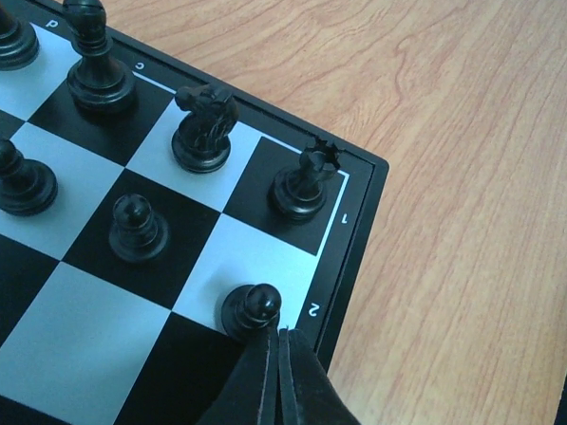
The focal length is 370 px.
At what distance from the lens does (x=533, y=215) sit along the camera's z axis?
16.4 cm

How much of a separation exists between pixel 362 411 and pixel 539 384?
0.070m

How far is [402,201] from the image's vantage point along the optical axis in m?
0.150

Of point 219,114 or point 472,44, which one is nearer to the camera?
point 219,114

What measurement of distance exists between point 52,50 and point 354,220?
0.112 metres

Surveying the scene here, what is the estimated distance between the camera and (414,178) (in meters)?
0.156

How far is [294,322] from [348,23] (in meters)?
0.151

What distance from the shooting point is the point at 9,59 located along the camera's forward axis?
0.359ft

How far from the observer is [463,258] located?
0.146 m

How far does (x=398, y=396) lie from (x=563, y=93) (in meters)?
0.190

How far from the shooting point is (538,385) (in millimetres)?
132

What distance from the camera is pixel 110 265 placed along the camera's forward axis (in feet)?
0.320

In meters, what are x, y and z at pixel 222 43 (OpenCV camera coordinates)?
(-0.026, -0.073, 0.160)

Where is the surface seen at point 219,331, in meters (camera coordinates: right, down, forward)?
(-0.017, 0.032, 0.098)

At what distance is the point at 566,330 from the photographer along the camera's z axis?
0.474 feet

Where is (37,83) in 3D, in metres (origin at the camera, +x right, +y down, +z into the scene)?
(-0.076, -0.040, 0.113)

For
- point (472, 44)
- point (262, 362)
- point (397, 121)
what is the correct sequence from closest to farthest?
point (262, 362) → point (397, 121) → point (472, 44)

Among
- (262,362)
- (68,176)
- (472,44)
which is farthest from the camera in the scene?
(472,44)

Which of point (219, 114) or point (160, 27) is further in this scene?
point (160, 27)

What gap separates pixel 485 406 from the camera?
0.409 feet

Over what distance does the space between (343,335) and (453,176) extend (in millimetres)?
87

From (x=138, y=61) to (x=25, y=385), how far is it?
10.2cm

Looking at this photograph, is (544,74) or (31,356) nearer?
(31,356)
